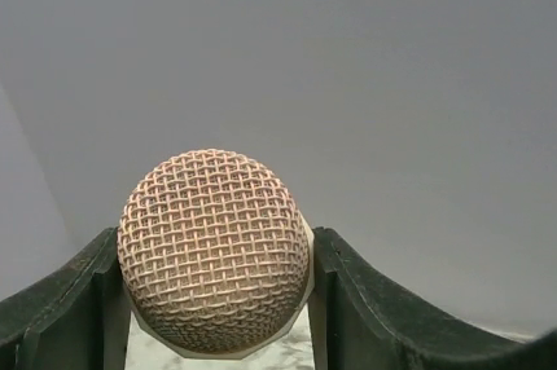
**How much is the width of the microphone at (213, 251)?
1) 4.8 centimeters
2) 8.9 centimeters
3) 30.8 centimeters
4) 16.6 centimeters**
1)

**Give me the depth of the microphone at (213, 251).
1) 12.0 centimeters
2) 34.5 centimeters
3) 20.4 centimeters**
1)

